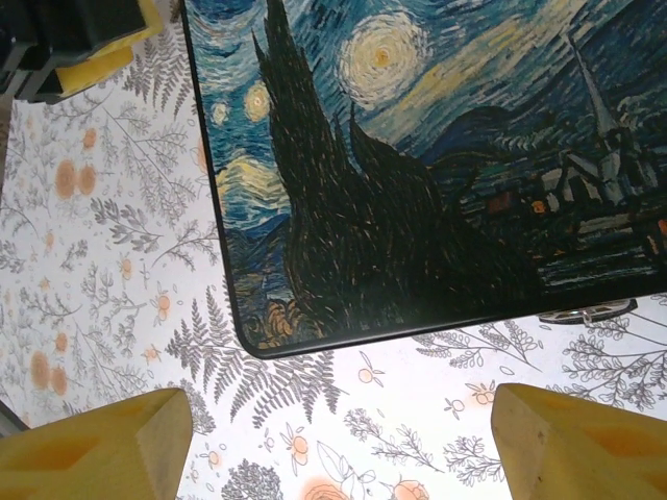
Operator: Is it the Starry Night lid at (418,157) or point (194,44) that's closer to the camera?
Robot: the Starry Night lid at (418,157)
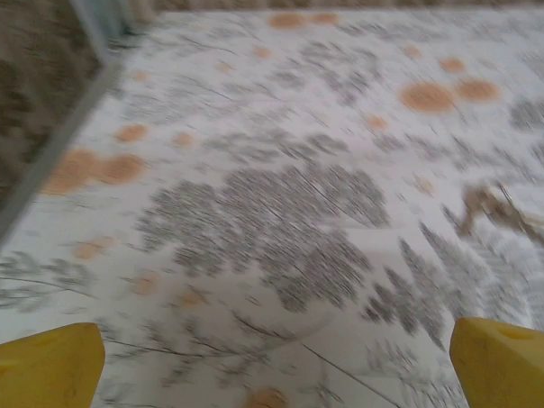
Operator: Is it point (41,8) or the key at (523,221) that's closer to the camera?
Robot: the key at (523,221)
